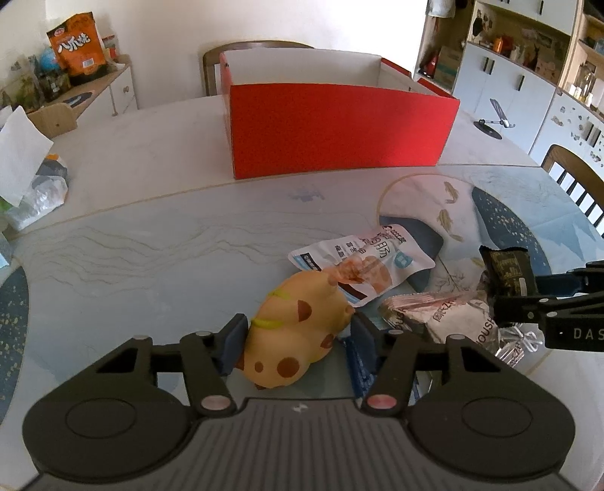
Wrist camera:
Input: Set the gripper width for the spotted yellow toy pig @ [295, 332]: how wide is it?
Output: 4.6 cm
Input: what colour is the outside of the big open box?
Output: bright red
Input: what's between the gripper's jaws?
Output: a yellow toy with brown spots
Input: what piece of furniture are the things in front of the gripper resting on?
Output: table
